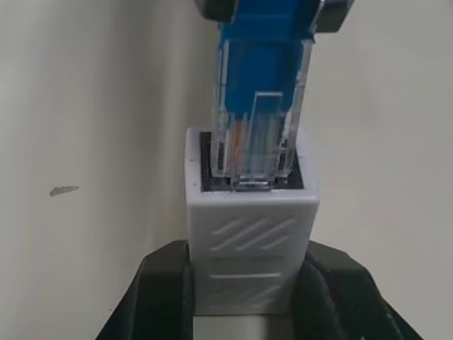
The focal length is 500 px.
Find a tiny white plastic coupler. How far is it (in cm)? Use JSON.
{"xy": [250, 245], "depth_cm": 8.1}
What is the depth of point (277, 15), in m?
0.062
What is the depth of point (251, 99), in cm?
6.8
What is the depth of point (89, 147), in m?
0.132
